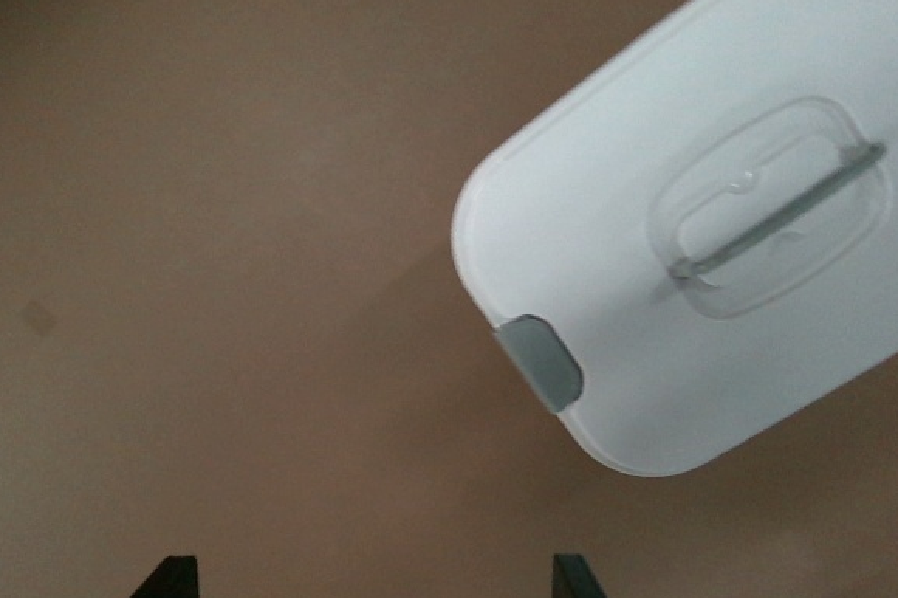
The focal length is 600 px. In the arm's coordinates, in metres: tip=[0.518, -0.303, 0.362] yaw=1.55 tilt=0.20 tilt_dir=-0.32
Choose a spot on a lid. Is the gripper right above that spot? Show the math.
Lid: pixel (643, 288)
Spot straight below the gripper: (427, 296)
Gap right in the picture ~ 0.135 m
Gap up in the picture ~ 0.033 m
Picture right, in the arm's axes = (cos(yaw), sin(yaw)) = (cos(1.55), sin(1.55)) = (0.021, 1.000)
Picture up, in the arm's axes = (-sin(yaw), cos(yaw)) = (-1.000, 0.021)
Move = gap right * picture right + gap up * picture up = 0.135 * (0.021, 1.000) + 0.033 * (-1.000, 0.021) = (-0.030, 0.136) m
Goal = tip + move = (0.518, -0.303) + (-0.030, 0.136) = (0.488, -0.167) m
Length of the move = sqrt((-0.030)**2 + 0.136**2) = 0.139 m
Lined up (within 0.02 m)? 0.139 >= 0.02, so no
